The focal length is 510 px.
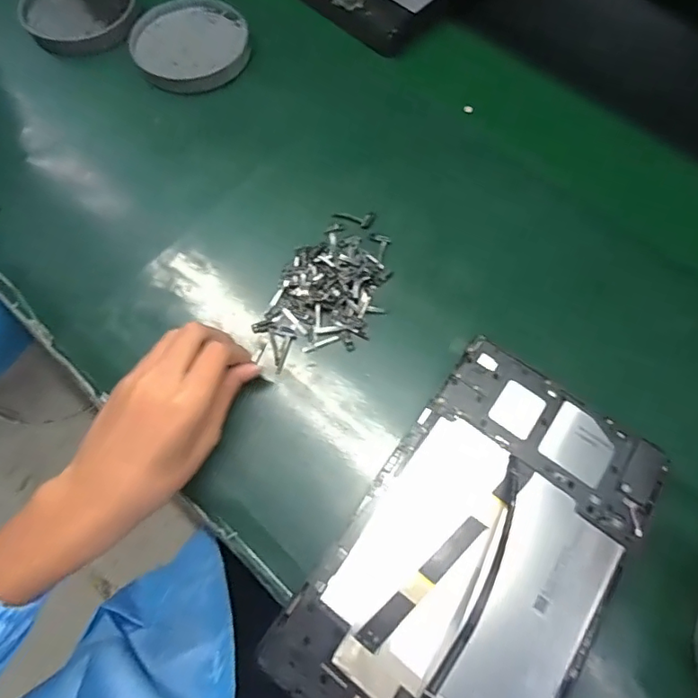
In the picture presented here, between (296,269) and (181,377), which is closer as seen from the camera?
(181,377)

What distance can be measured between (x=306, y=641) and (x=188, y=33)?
0.536m

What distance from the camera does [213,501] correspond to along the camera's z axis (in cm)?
36.8

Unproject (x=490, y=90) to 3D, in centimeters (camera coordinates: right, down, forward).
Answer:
(14.2, -25.9, 47.6)

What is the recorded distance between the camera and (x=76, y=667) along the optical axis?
15.66 inches

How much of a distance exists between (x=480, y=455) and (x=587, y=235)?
0.803ft

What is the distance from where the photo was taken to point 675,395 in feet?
1.351

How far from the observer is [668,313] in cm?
43.1

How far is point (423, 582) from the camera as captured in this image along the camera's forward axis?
0.322 metres

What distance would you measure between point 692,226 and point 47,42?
0.648 m

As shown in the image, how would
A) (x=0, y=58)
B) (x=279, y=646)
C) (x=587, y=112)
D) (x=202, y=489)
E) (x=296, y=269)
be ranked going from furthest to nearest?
(x=0, y=58) → (x=587, y=112) → (x=296, y=269) → (x=202, y=489) → (x=279, y=646)

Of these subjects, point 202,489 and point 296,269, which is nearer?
point 202,489

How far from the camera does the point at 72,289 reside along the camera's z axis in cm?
41.4

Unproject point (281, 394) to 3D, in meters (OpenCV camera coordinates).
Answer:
(-0.048, 0.031, 0.392)

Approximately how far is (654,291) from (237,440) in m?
0.372

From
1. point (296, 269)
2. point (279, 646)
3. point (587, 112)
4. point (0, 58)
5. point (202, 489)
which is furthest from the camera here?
point (0, 58)

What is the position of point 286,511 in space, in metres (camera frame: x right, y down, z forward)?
(-0.040, 0.106, 0.366)

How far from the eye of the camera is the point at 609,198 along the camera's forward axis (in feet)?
1.505

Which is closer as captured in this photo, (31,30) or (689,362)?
(689,362)

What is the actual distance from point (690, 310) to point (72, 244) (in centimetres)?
52.5

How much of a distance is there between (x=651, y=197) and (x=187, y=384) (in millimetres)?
437

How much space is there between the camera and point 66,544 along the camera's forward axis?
1.065 feet

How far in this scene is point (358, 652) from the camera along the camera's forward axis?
0.317 metres
